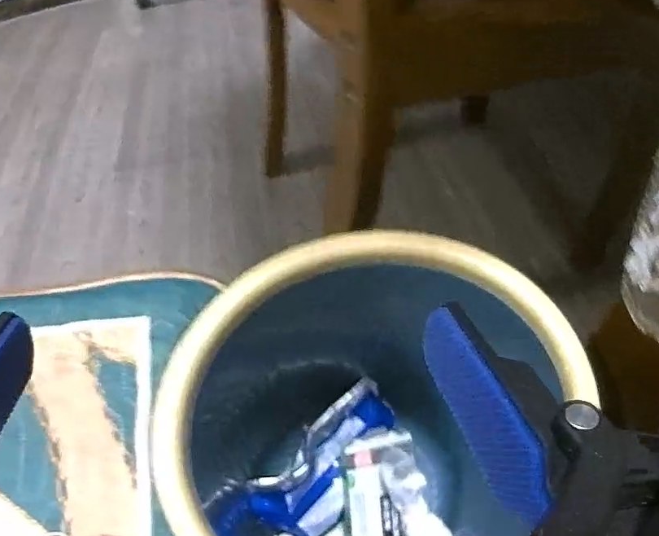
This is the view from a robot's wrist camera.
depth check: the point at <95, 210> vs the point at <110, 305>, which is farther
Tell me briefly.
Probably the point at <95, 210>.
What is the depth value of the point at <559, 43>? Roughly is fine. Tell me briefly.
Estimated at 12 inches.
Which one is more in the foreground, the point at <355, 276> or the point at <148, 198>? Answer in a sentence.
The closer one is the point at <355, 276>.
